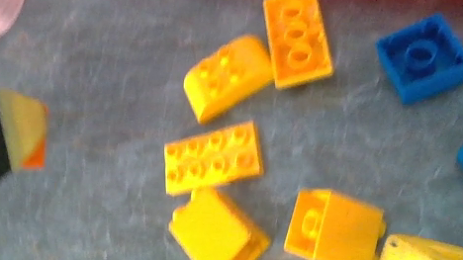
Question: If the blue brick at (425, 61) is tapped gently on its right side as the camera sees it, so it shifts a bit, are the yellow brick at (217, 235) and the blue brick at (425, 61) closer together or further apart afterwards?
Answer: closer together

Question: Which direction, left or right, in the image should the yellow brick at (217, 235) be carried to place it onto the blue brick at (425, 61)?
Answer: right

